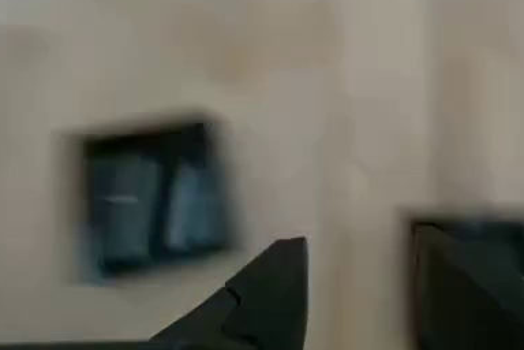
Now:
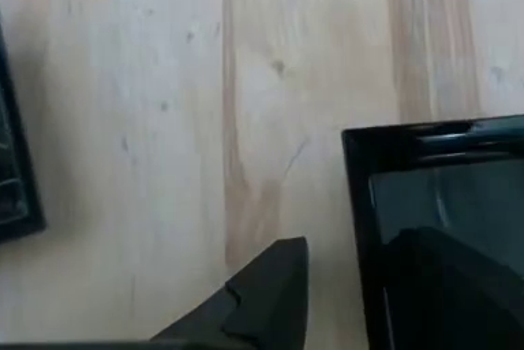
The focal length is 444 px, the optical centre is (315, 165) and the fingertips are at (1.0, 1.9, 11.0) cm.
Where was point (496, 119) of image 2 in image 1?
[492, 215]
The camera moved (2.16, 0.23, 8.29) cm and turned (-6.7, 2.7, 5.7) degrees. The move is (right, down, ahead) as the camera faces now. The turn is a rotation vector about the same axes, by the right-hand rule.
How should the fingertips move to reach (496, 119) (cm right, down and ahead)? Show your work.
Same point in image 1: (492, 215)
Lens distortion: small
Corrected for the turn = (492, 215) rotated by (6.7, -2.7, -5.7) degrees = (469, 146)
Shift in x = 469 - 496 = -27 px
Pixels from centre = 469 - 315 = 154 px
Depth = (focal length × move right - pixels from centre × move ahead) / shift = (444 × 2.16 - 154 × 8.29) / (-27) = (959.04 - 1276.66) / (-27) = -317.62 / (-27) = 11.8 cm
Right of the camera = (x - centre x) × depth / focal length = (496 - 315) × 11.8 / 444 = 4.8 cm
Down from the camera = (y - centre y) × depth / focal length = (119 - 165) × 11.8 / 444 = -1.2 cm
From the fingertips = (right, down, depth) - fingertips = (4.8, -1.2, 11.8) - (1.0, 1.9, 11.0) = (3.8, -3.1, 0.8) cm
Would closing now pinch that exact spot? no
